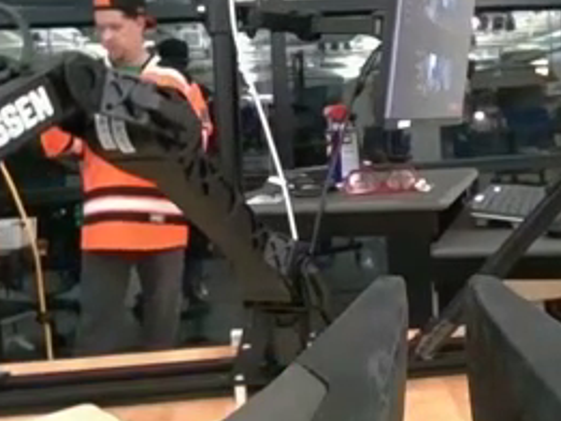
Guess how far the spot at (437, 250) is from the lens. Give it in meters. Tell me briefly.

Estimated at 1.23 m.

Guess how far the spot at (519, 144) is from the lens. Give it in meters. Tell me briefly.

Estimated at 3.34 m.

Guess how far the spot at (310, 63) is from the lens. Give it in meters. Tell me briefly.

Estimated at 3.09 m.

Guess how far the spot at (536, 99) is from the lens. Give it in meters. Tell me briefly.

Estimated at 3.32 m.

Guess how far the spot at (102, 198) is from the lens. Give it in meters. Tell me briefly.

Estimated at 2.32 m.

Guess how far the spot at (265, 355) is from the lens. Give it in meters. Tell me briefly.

Estimated at 0.80 m.

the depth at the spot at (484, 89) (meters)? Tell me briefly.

3.32 m.

